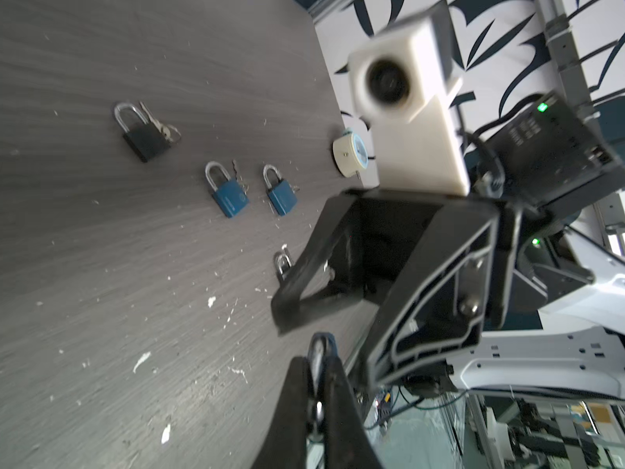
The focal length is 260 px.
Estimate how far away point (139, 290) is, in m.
0.226
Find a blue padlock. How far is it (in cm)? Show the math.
Position in the image: (281, 195)
Endpoints: (265, 165), (290, 211)
Size in the image = √((290 - 265)² + (211 - 165)²) = 52 px
Actual size ≈ 7.4 cm
Depth = focal length × actual size / size in the image = 260 × 7.4 / 52 = 37.0 cm
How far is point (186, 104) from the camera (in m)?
0.310
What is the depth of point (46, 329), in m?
0.176
